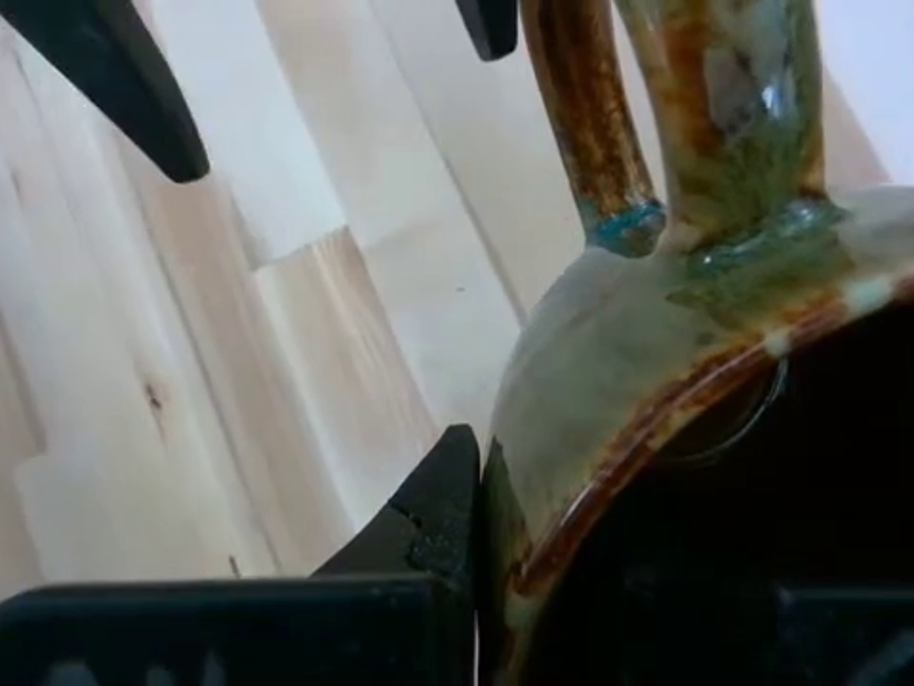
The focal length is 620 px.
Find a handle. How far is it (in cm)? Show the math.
Location: (728, 50)
Edge pixels: (659, 124), (818, 95)
Size in the image = sqrt((818 - 659)**2 + (124 - 95)**2) = 162 px
Real size ~ 1.8 cm
Depth = focal length * real size / size in the image = 620 * 1.8 / 162 = 6.9 cm
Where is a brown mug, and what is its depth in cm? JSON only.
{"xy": [715, 282], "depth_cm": 7.5}
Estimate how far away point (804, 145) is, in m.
0.073
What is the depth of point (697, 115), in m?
0.071
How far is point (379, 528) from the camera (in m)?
0.069
